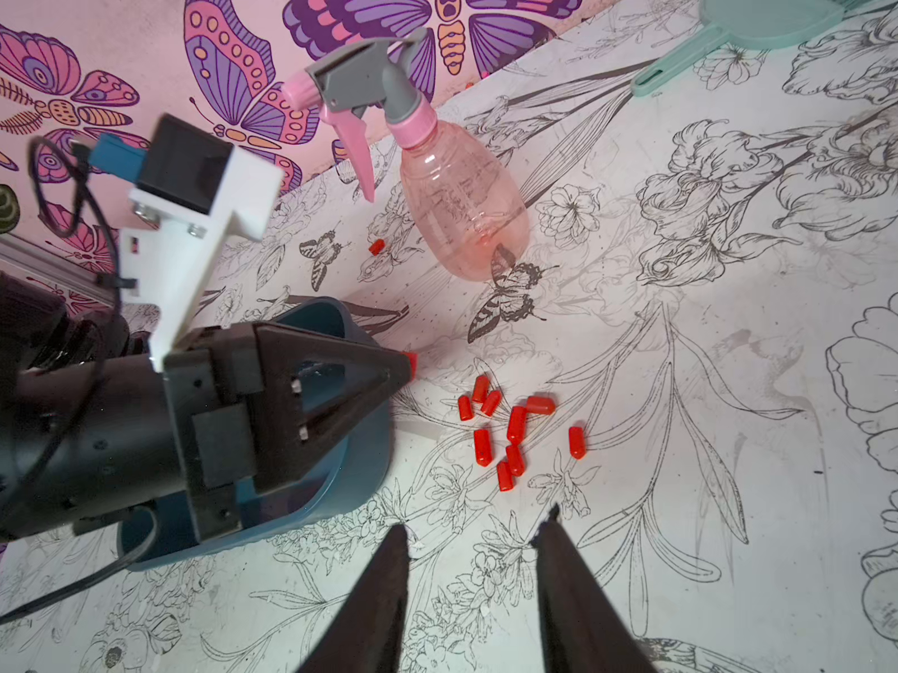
Q: How far would the fingers have to move in a straight line to touch the pale green brush @ (x=754, y=24)? Answer in centimeters. Number only.
A: 41.9
Q: Determine the lateral and vertical displacement of the end effector required to align it with the pink spray bottle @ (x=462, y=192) in the tool frame. Answer in centimeters. Number only. Positive means right and down.
A: -1.0, -5.0
Q: Along the approach direction, how far is the pink spray bottle past the fingertips? Answer in centimeters. Number only.
A: 21.4
